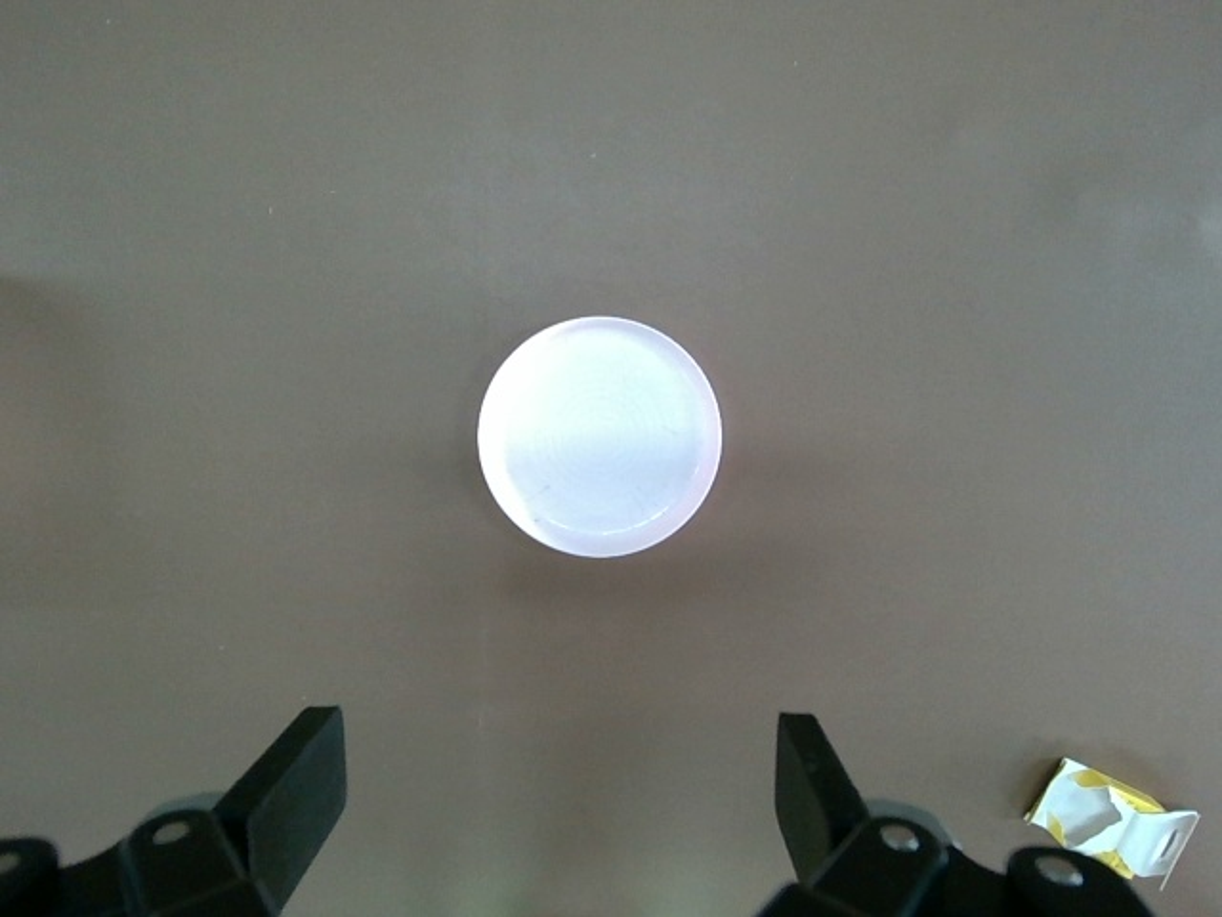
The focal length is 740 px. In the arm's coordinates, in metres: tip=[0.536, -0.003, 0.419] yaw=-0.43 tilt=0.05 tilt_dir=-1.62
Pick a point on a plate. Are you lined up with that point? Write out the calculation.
Plate: at (600, 421)
Going straight down, the gripper lands at: (586, 452)
Error right in the picture ~ 0.011 m
Error up in the picture ~ 0.025 m
Picture right, in the arm's axes = (cos(yaw), sin(yaw)) = (cos(-0.43), sin(-0.43)) = (0.909, -0.417)
Picture up, in the arm's axes = (-sin(yaw), cos(yaw)) = (0.417, 0.909)
Move = error right * picture right + error up * picture up = 0.011 * (0.909, -0.417) + 0.025 * (0.417, 0.909) = (0.020, 0.018) m
Goal = tip + move = (0.536, -0.003) + (0.020, 0.018) = (0.556, 0.015) m
Distance to move = sqrt(0.020**2 + 0.018**2) = 0.027 m
Lined up (within 0.02 m)? 0.027 >= 0.02, so no
